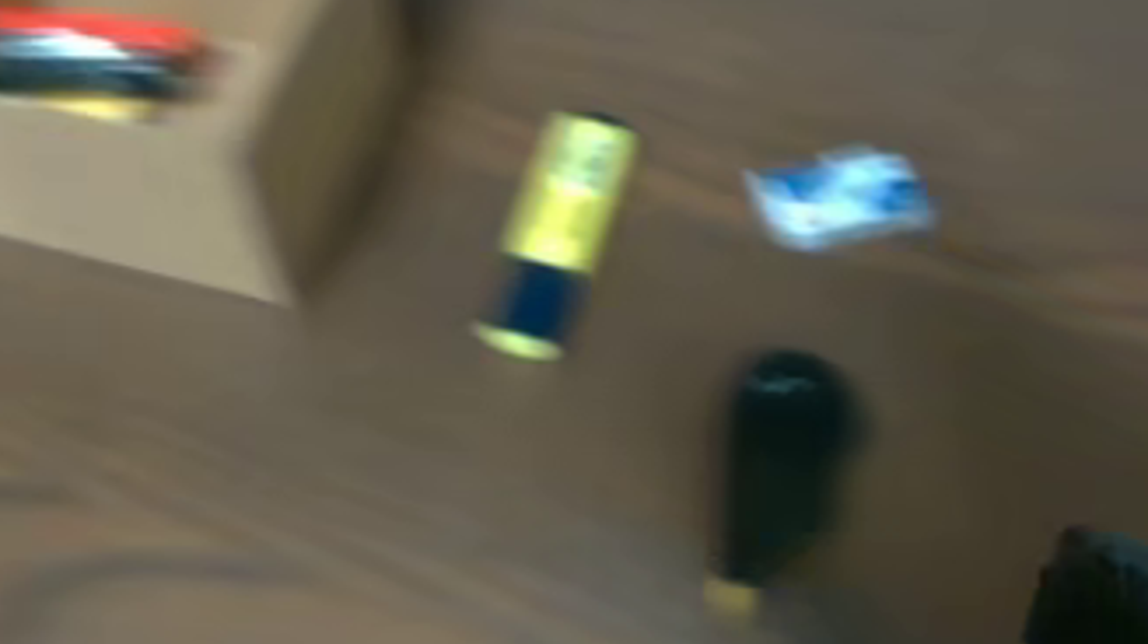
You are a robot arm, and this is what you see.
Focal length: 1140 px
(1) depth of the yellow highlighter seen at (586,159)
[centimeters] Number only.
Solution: 46.1
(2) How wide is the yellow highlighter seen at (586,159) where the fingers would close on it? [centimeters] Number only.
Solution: 3.5
